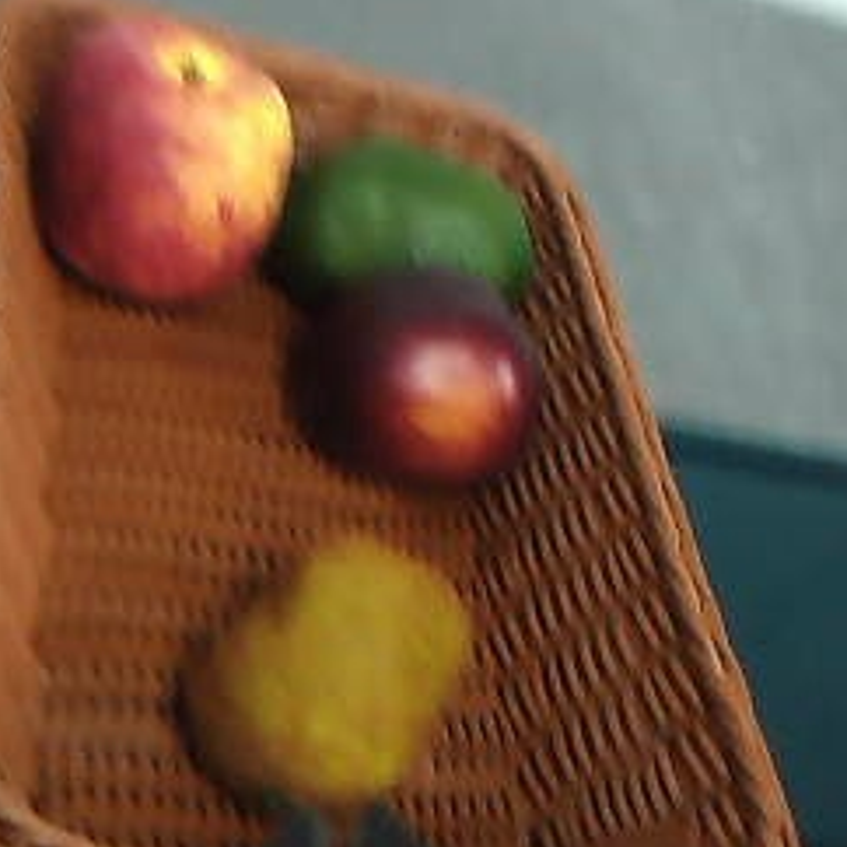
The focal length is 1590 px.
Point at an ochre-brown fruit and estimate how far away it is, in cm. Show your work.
Pixel: (327, 670)
Opposite edges: (235, 788), (431, 568)
Size in the image = √((431 − 235)² + (788 − 568)²) = 295 px
Actual size ≈ 6.6 cm
Depth = focal length × actual size ÷ size in the image = 1590 × 6.6 ÷ 295 = 35.6 cm
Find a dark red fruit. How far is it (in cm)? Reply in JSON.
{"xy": [425, 376], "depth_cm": 41.6}
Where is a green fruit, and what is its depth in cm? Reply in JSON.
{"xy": [397, 215], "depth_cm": 45.5}
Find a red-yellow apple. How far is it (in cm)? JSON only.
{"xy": [162, 155], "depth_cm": 41.4}
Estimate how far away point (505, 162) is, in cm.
50.4
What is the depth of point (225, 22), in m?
0.60
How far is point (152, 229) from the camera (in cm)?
42.3
